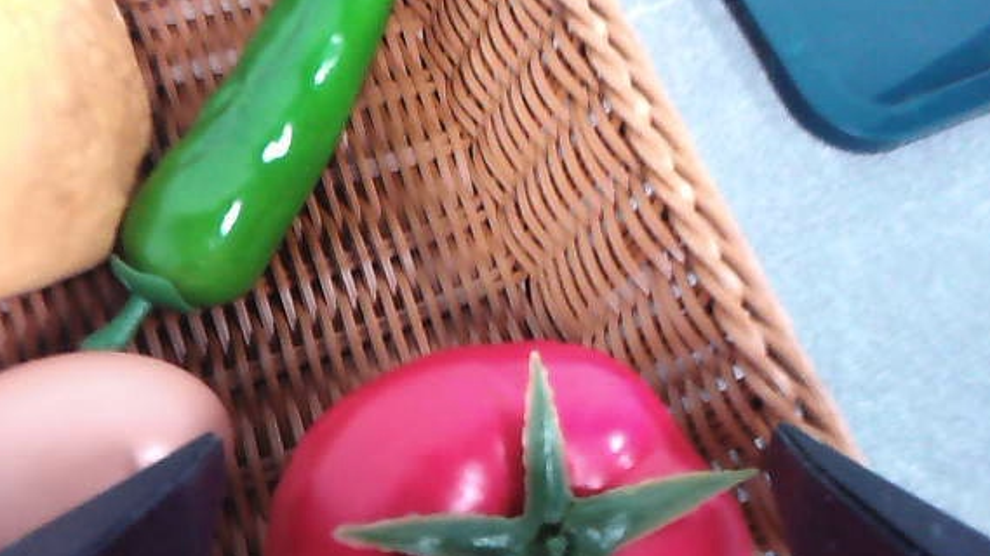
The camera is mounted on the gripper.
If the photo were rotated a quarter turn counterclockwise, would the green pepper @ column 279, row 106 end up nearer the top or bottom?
Bottom
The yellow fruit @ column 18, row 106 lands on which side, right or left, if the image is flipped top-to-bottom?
Left
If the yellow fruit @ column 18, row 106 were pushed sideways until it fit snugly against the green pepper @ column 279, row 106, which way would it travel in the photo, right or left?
Right
